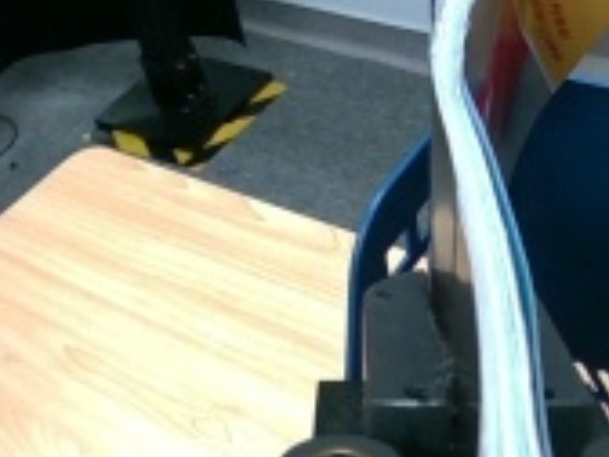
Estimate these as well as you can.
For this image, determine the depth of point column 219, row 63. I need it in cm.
about 189.9 cm

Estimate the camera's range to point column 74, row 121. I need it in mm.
about 1876 mm

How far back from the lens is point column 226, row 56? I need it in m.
about 1.987 m

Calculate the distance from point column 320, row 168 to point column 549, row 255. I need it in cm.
about 133.6 cm

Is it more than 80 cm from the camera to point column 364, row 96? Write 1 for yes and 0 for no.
1

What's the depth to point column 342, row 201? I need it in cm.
about 152.7 cm

